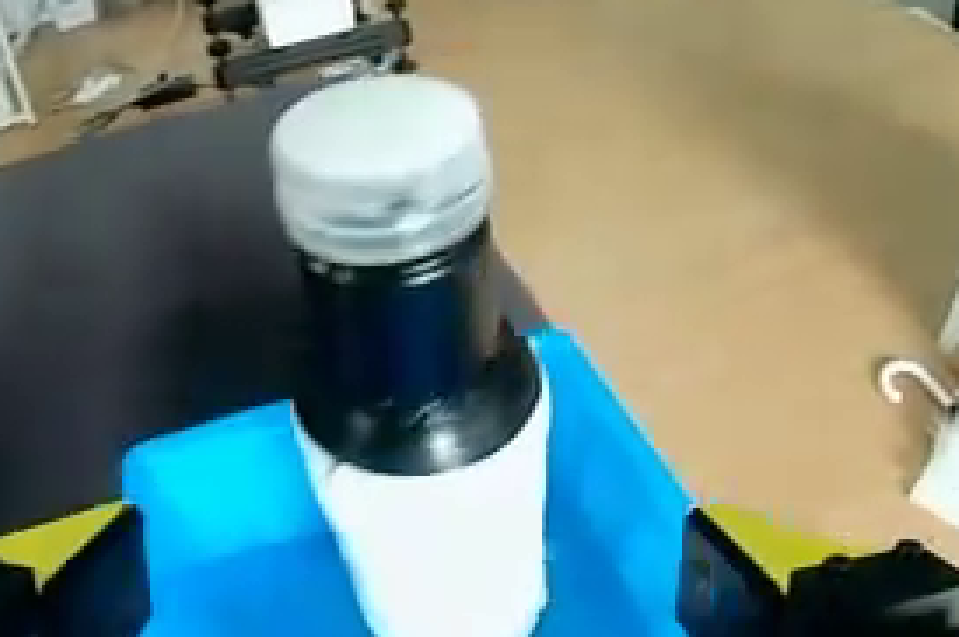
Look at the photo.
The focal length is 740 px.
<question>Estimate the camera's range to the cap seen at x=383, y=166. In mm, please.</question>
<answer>124 millimeters.</answer>
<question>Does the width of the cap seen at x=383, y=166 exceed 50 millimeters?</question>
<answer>No.</answer>
